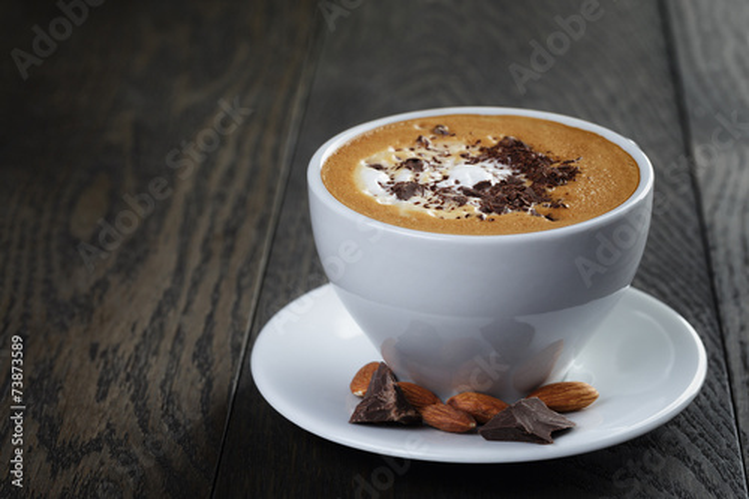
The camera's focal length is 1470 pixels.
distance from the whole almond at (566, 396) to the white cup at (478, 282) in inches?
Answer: 2.0 inches
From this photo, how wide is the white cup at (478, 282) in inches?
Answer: 3.7 inches
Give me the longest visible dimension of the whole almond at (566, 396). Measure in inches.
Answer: 0.9 inches
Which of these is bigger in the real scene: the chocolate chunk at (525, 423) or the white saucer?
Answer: The white saucer
